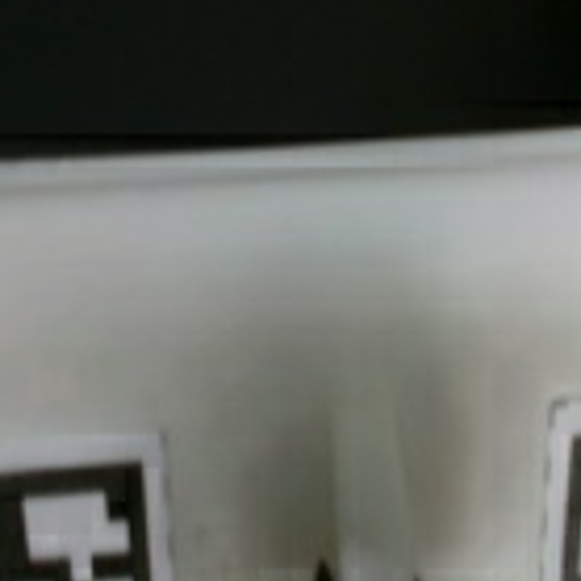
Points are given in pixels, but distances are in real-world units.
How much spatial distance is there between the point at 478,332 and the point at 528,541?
0.025 metres

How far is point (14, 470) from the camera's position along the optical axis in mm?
116

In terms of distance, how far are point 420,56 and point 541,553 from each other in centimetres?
6.2

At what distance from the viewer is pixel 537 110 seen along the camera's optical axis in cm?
14.0

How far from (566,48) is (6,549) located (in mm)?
122

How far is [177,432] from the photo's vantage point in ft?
0.372

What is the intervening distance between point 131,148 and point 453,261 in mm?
78

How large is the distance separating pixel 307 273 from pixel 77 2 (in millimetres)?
70

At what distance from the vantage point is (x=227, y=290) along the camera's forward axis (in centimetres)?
10.8

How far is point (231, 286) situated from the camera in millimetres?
108

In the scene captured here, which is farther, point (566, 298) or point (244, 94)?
point (244, 94)

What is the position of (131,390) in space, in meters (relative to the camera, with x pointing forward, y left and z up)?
(0.112, 0.026, -0.009)

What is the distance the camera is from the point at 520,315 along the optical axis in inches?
4.22

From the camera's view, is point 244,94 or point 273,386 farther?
point 244,94

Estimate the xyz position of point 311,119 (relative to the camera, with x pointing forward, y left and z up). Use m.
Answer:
(0.145, -0.005, 0.021)

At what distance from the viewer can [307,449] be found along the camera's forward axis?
0.371 feet

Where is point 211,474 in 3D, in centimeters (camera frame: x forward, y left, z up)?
(11.5, 1.4, -1.8)

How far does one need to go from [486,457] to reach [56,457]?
0.241 ft

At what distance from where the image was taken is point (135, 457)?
11.5 cm

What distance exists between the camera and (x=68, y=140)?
151 millimetres
